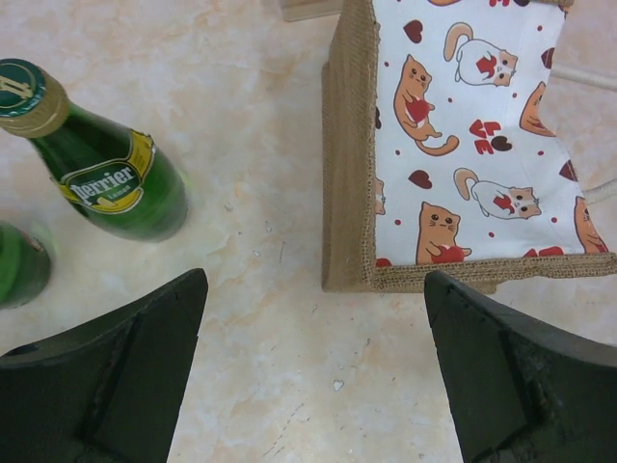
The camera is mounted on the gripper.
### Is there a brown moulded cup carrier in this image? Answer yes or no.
no

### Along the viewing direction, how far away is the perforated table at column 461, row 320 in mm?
not in this picture

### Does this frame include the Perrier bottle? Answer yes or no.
yes

